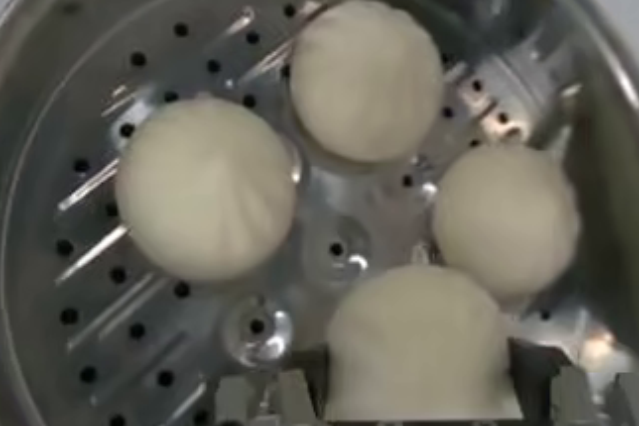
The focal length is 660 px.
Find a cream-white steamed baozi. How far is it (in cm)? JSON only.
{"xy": [503, 218], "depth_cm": 29.1}
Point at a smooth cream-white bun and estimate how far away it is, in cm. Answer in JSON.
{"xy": [203, 189], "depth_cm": 25.1}
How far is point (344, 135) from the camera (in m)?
0.288
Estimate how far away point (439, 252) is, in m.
0.311
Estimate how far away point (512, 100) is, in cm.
33.4
